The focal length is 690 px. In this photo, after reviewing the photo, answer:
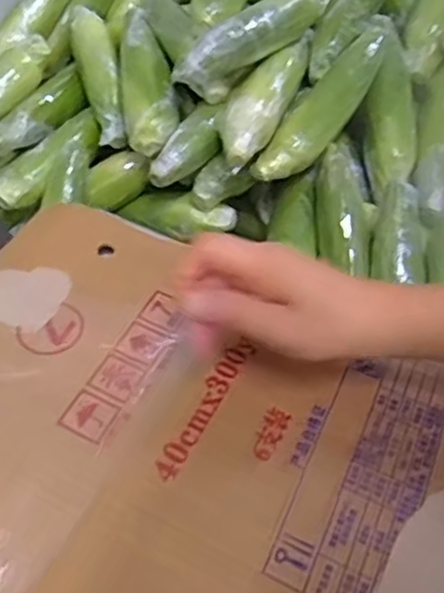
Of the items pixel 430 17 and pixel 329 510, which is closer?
pixel 329 510

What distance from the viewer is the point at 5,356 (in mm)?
440

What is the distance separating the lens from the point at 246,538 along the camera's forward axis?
1.244 ft

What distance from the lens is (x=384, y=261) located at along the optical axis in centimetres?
73.5

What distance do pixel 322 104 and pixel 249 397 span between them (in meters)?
0.44

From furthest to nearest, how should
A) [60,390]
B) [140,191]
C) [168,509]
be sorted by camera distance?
[140,191], [60,390], [168,509]

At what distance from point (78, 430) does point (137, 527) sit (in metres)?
0.07

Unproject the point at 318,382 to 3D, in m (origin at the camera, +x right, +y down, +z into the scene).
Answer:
(0.061, 0.054, 0.442)

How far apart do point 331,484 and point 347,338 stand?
8.4 centimetres

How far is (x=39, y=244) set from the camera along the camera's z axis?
0.51 meters

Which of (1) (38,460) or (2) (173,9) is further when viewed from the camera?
(2) (173,9)

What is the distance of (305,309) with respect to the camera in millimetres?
390

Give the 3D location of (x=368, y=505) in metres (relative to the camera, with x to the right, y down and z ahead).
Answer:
(0.081, 0.115, 0.395)

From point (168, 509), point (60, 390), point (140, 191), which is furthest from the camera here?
point (140, 191)

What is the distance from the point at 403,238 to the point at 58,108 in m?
0.48

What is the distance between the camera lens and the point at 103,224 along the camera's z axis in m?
0.52

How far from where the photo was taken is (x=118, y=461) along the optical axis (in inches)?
15.70

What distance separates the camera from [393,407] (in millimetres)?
438

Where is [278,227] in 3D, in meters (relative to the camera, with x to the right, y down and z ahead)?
(0.067, -0.082, 0.821)

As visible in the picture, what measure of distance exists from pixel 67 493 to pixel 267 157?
483 mm

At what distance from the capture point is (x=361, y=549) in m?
0.38

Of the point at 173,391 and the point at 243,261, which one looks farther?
the point at 173,391

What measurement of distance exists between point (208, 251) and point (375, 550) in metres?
0.18
